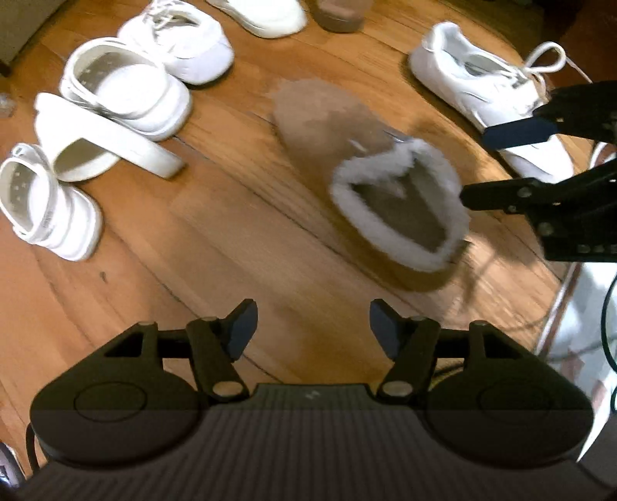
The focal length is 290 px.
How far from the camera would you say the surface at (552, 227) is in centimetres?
8.3 cm

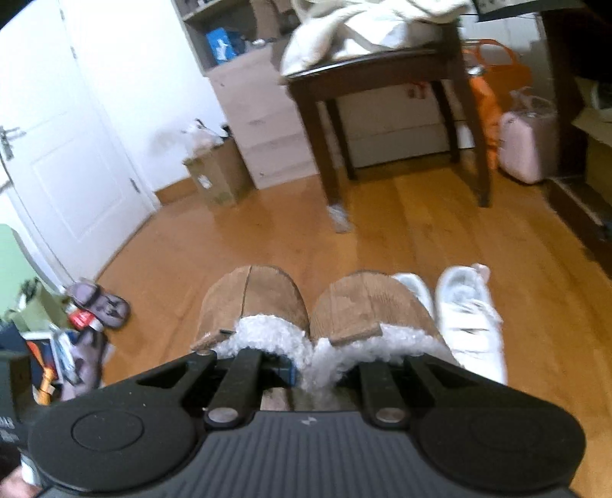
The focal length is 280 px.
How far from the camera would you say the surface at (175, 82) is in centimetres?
126.6 cm

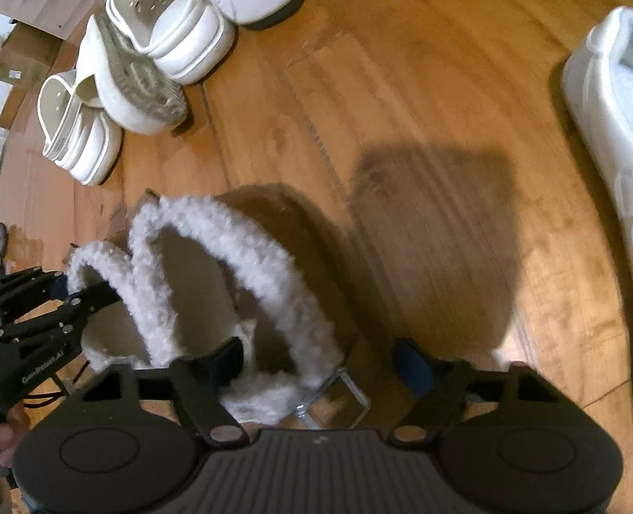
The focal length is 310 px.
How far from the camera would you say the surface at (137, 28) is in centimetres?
19.4 cm

